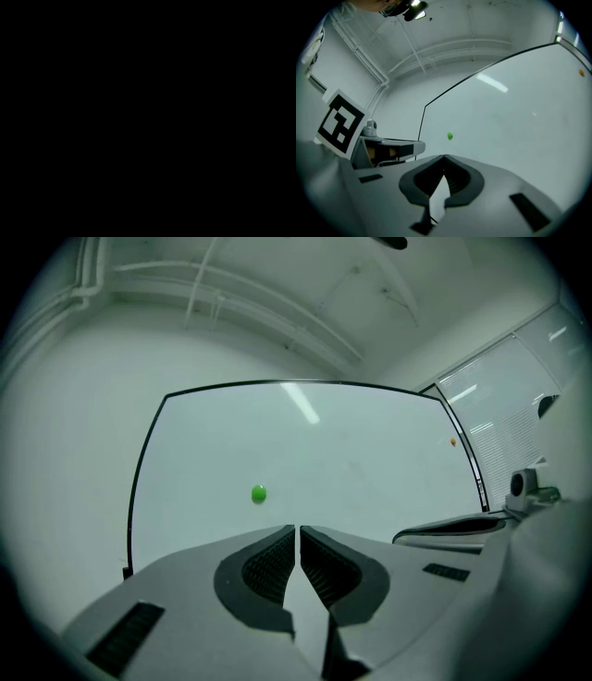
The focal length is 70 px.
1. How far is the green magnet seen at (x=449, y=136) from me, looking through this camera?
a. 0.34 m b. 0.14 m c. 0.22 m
a.
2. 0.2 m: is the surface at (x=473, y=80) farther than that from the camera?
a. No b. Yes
b.
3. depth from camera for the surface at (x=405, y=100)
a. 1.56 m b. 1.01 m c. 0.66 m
a.
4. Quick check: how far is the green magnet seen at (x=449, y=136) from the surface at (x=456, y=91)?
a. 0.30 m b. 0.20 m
a.
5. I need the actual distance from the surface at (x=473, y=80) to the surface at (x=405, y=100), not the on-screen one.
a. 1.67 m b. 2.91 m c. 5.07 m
a.
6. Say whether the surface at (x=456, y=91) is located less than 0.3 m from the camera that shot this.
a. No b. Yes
a.
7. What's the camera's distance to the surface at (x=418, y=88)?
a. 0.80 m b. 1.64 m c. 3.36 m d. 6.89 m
b.
